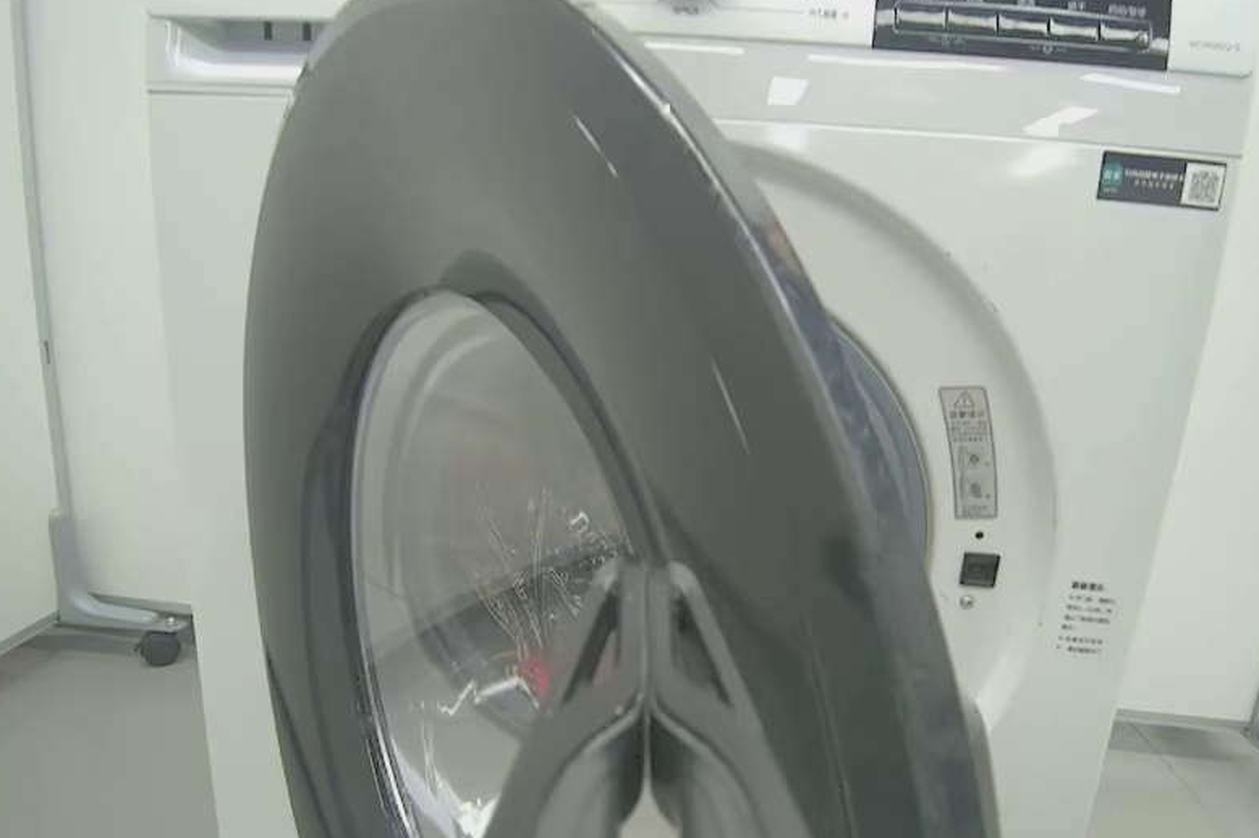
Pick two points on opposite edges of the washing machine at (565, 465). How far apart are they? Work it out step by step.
Actual span ≈ 57.9 cm
Edge pixels: (182, 465), (1174, 465)
Span in pixels = 1174 − 182 = 992 px
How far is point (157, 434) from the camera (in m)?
1.12
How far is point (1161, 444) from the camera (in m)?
0.43
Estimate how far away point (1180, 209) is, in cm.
39.8
